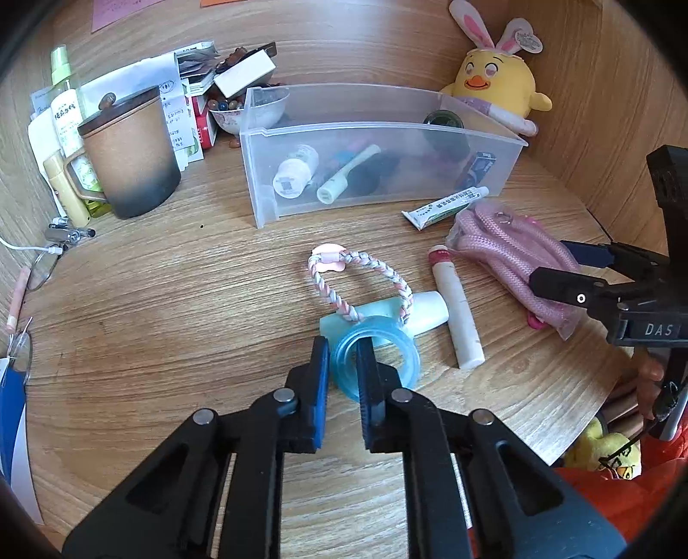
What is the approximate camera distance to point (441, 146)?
17.7 centimetres

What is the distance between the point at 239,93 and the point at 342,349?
1.044 ft

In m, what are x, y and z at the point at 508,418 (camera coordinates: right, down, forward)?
(0.092, 0.078, 0.109)

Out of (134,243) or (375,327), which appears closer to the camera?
(375,327)

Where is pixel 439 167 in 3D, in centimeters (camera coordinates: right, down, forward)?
(8.1, -9.2, 19.6)

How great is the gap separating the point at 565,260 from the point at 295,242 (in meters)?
0.19

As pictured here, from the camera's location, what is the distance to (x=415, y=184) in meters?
0.21

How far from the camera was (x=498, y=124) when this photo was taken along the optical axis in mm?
211

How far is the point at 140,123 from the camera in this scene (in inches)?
5.59

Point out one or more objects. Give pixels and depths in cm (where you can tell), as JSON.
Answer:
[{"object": "pale blue tube", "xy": [426, 308], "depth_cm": 13.8}, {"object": "translucent blue tape ring", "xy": [411, 357]}, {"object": "brown lidded mug", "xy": [129, 155]}]

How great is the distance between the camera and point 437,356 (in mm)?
134

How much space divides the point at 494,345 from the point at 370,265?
0.09 m

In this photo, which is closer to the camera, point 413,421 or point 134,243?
point 413,421

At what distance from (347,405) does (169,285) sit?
0.456 ft

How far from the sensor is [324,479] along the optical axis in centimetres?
9.3

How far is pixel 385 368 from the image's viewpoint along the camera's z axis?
96 millimetres

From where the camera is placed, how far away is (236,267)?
166 millimetres

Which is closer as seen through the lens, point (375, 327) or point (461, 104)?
point (375, 327)
